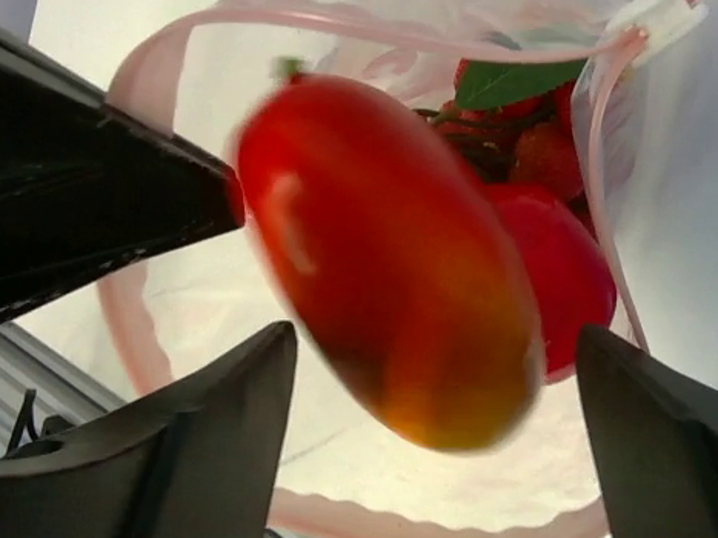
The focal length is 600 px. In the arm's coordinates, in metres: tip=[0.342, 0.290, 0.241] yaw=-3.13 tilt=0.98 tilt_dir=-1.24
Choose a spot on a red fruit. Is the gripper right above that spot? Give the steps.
Red fruit: at (566, 266)
Spot straight below the gripper: (434, 335)
Error right in the image ≈ 0.020 m
Error up in the image ≈ 0.018 m
Image right, in the arm's axes = (cos(yaw), sin(yaw)) = (cos(-3.13), sin(-3.13)) = (-1.000, -0.012)
Image up, in the arm's axes = (-sin(yaw), cos(yaw)) = (0.012, -1.000)
Move = error right × image right + error up × image up = 0.020 × (-1.000, -0.012) + 0.018 × (0.012, -1.000) = (-0.020, -0.018) m
New position = tip + move = (0.342, 0.290) + (-0.020, -0.018) = (0.322, 0.272) m
Length of the move = √((-0.020)² + (-0.018)²) = 0.027 m
Lined up (within 0.02 m)? 0.027 ≥ 0.02, so no
